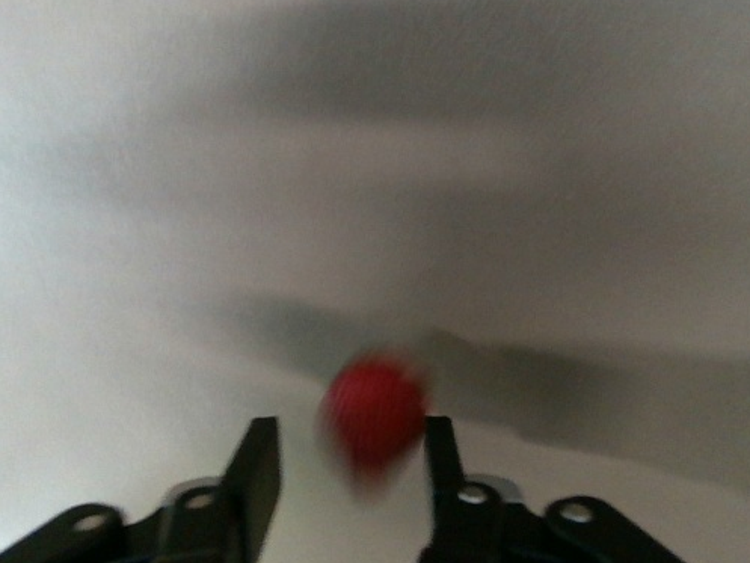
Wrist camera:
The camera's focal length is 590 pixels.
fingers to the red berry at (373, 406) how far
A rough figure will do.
0.02 meters
